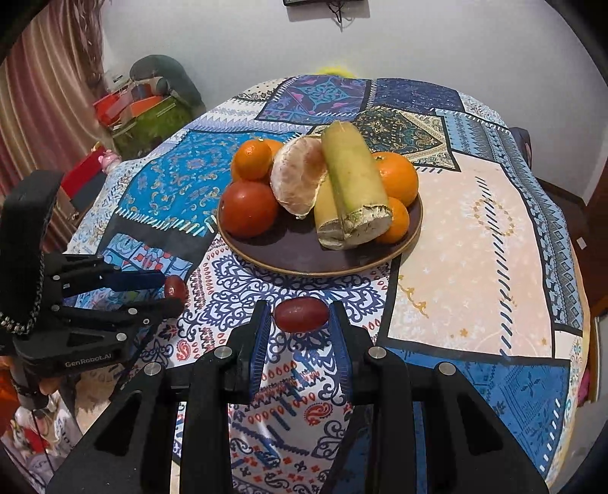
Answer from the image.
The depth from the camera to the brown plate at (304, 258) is 17.7 cm.
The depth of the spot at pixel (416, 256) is 17.5 cm.
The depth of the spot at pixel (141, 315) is 13.6 cm.
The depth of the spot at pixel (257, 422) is 11.4 cm.
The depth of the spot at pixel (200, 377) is 6.3 cm.
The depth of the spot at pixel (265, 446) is 10.3 cm.
